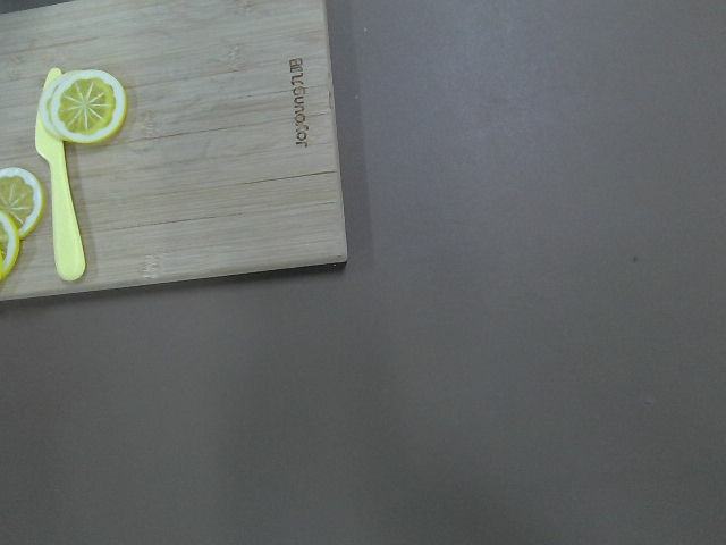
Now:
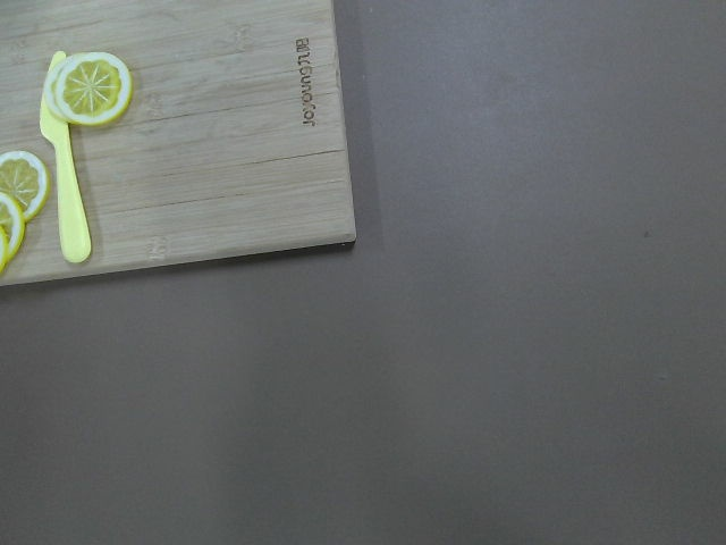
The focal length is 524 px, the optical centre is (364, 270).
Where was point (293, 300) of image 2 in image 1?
[284, 319]
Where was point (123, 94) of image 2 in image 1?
[117, 113]
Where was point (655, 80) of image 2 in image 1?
[647, 103]
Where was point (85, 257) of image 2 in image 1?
[79, 274]
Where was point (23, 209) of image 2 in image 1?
[18, 226]
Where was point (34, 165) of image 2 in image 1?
[29, 182]
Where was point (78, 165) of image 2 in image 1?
[73, 182]
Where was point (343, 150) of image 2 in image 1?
[334, 171]
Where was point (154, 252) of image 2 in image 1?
[148, 271]
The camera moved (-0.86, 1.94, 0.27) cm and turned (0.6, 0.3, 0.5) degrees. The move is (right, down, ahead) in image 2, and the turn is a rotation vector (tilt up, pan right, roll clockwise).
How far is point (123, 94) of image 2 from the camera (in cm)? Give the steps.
In image 1: (117, 113)
Lens distortion: small
Without the rotation = (117, 113) rotated by (-0.6, -0.3, -0.5) degrees = (113, 121)
Parallax in y = 121 - 94 = 27 px
Pixels from centre = 121 - 270 = -149 px
Depth = (focal length · move down - pixels from centre · move ahead) / parallax = (524 · 1.94 - (-149) · 0.27) / 27 = (1016.56 - (-40.23)) / 27 = 1056.79 / 27 = 39.1 cm
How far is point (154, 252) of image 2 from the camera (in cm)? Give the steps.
In image 1: (148, 271)
Lens distortion: small
Without the rotation = (148, 271) rotated by (-0.6, -0.3, -0.5) degrees = (145, 278)
Parallax in y = 278 - 252 = 26 px
Pixels from centre = 278 - 270 = 8 px
Depth = (focal length · move down - pixels from centre · move ahead) / parallax = (524 · 1.94 - 8 · 0.27) / 26 = (1016.56 - 2.16) / 26 = 1014.4 / 26 = 39.0 cm
